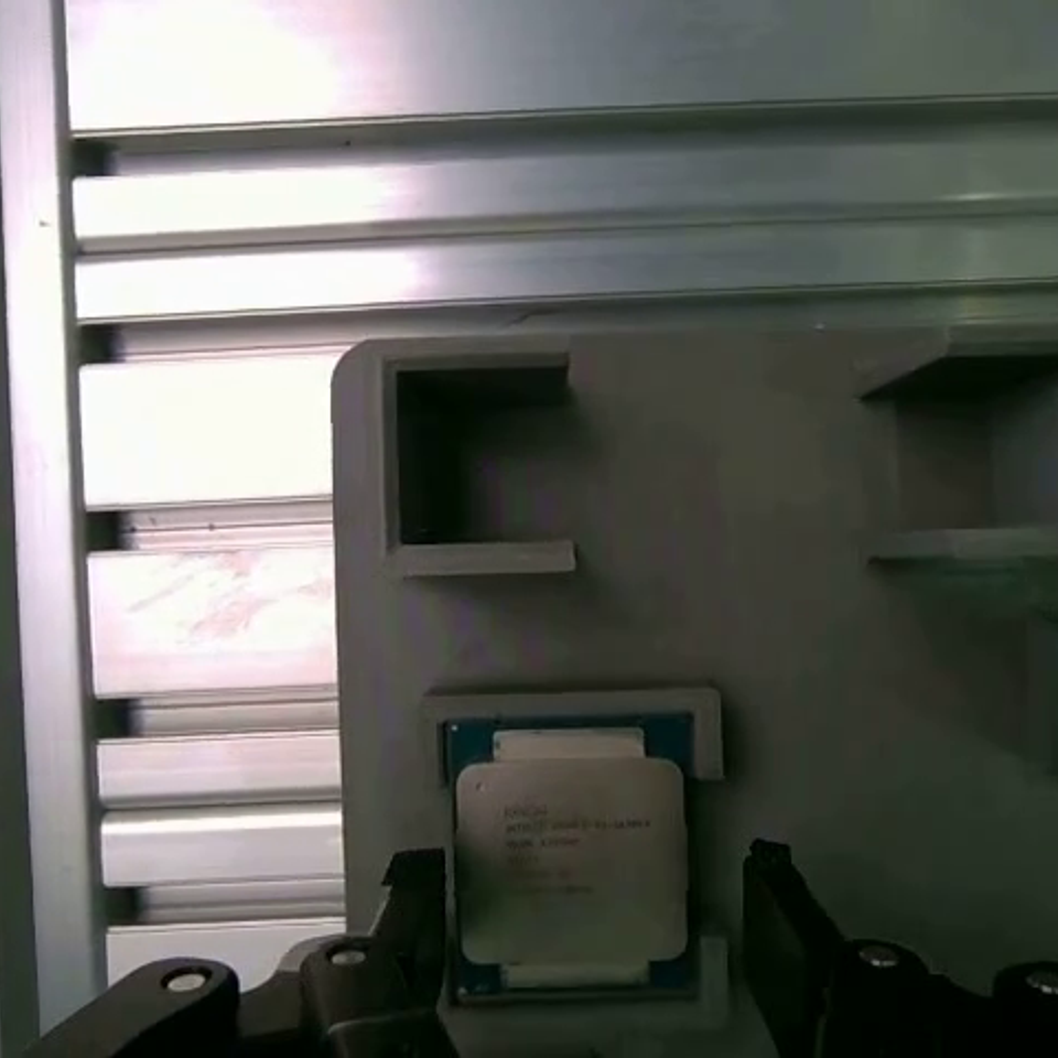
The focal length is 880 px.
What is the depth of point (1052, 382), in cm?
15.5
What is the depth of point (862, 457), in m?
0.179
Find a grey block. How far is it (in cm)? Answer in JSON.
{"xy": [1012, 452], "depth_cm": 17.0}
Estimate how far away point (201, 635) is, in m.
0.185
